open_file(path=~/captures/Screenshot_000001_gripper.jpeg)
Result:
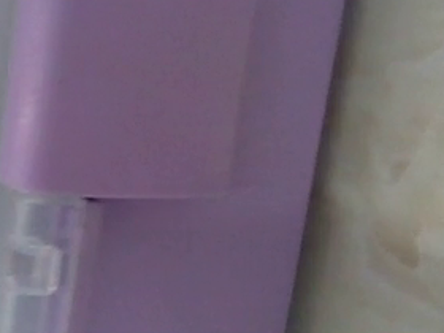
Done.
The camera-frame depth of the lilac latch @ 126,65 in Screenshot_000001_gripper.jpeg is 4 in.
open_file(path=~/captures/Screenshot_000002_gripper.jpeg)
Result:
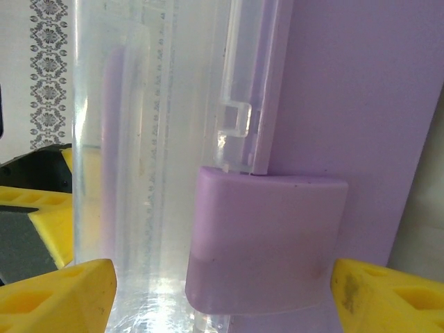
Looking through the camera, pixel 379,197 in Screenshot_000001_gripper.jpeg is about 6 in away.
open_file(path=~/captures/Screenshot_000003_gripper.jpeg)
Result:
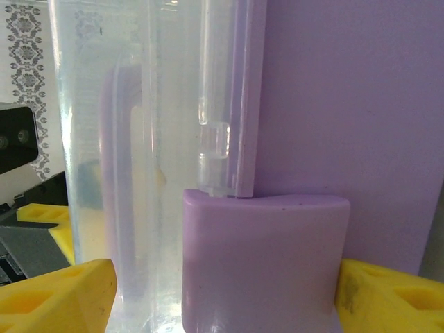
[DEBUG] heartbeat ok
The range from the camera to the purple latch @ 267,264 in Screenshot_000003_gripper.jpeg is 3 in.
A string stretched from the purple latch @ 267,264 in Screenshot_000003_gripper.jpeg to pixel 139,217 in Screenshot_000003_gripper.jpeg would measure 2 in.
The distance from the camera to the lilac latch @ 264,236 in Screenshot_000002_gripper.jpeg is 3 in.
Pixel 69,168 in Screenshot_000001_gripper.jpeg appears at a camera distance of 4 in.
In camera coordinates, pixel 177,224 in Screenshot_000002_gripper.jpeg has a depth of 4 in.
